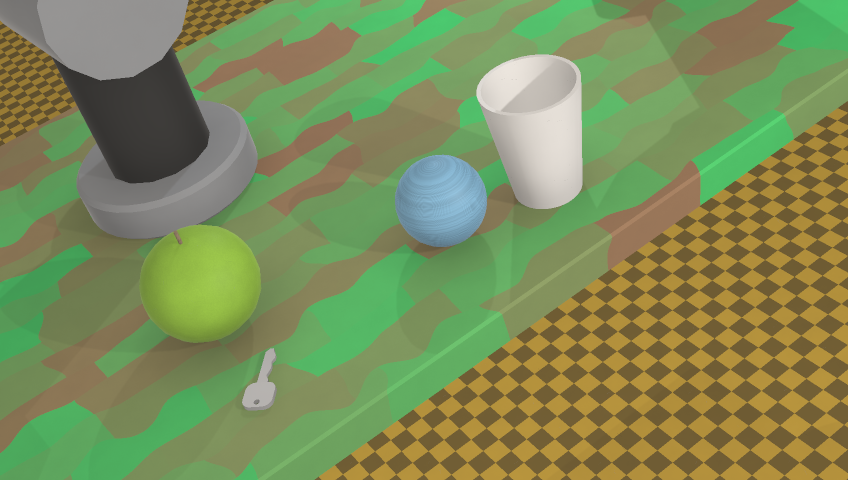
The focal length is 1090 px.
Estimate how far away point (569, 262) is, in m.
0.727
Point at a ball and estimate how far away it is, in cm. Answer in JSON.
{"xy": [441, 200], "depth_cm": 72.3}
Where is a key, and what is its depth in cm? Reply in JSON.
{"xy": [262, 387], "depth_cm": 70.0}
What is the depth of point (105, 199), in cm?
84.5
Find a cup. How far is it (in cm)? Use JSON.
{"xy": [539, 135], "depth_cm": 72.1}
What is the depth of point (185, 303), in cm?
70.0
